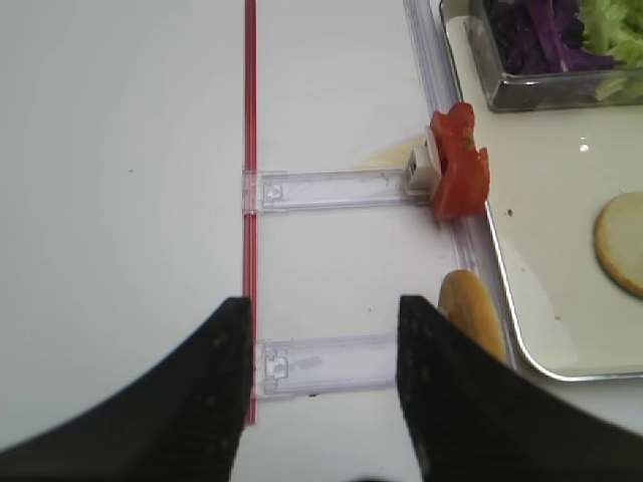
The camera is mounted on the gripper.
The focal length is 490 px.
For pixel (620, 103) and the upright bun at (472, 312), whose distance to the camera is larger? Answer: I'd go with pixel (620, 103).
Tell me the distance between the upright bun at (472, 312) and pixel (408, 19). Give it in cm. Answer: ~33.6 cm
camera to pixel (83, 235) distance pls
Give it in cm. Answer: That's 38.9 cm.
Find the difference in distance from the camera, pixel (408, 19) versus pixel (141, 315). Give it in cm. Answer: Depth difference is 13.5 cm.
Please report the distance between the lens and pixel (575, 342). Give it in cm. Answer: Looks like 35.4 cm.
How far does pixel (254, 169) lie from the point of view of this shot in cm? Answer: It's roughly 41.7 cm from the lens.
